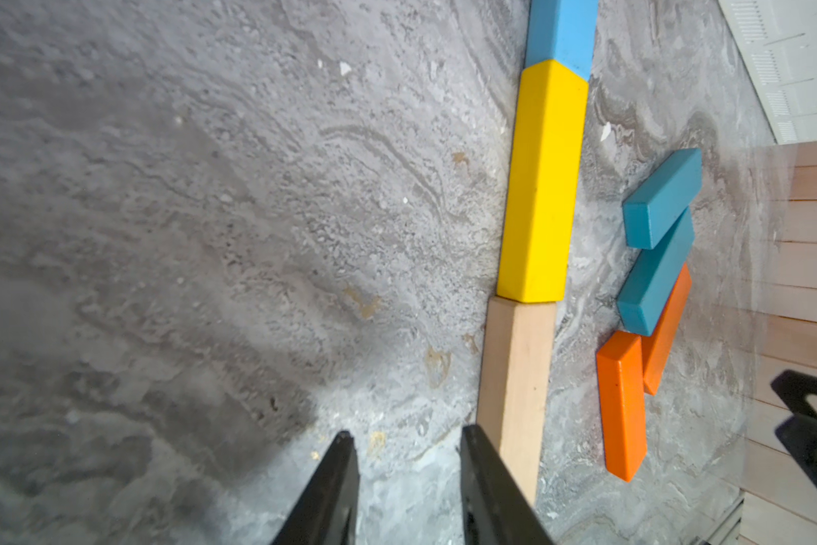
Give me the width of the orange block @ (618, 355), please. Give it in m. 0.028
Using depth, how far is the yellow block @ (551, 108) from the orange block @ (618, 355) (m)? 0.144
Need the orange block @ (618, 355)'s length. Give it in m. 0.090
